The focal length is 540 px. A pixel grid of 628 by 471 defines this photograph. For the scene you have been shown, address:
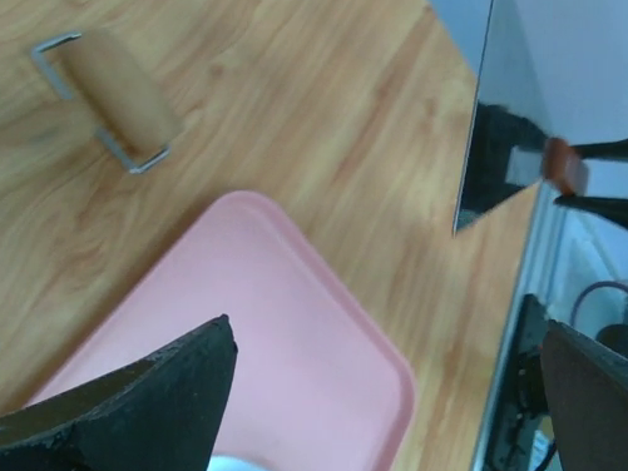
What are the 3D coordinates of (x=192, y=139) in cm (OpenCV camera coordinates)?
(-6.9, -5.6, 33.4)

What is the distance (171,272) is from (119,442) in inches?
8.87

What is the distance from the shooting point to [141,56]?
32.1 cm

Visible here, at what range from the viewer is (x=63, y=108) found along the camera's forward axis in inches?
10.43

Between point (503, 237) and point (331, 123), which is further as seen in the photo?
point (503, 237)

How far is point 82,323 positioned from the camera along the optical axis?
0.905 ft

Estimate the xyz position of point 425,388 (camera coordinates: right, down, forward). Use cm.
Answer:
(9.3, 12.8, 43.9)

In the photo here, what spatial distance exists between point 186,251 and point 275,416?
0.114 m

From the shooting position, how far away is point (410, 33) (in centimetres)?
50.7

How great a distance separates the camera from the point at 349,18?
0.449 meters

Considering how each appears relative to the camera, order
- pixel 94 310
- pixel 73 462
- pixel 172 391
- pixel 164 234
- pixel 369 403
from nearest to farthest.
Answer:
pixel 73 462 → pixel 172 391 → pixel 94 310 → pixel 164 234 → pixel 369 403

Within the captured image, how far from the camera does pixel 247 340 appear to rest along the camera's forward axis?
1.091 ft

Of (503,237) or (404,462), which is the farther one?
(503,237)

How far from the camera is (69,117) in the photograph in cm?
26.4

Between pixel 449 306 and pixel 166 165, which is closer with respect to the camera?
pixel 166 165

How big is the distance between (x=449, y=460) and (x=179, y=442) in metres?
0.393

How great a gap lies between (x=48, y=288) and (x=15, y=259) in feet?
0.060

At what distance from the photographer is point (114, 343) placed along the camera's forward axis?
28.1 centimetres

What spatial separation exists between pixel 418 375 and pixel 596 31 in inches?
15.85

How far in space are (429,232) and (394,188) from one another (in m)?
0.055

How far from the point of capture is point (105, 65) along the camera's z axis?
27.9cm

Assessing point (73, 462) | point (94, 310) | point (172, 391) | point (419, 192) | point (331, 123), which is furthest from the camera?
point (419, 192)

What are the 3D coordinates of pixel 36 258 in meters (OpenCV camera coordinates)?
(-0.126, 0.011, 0.268)
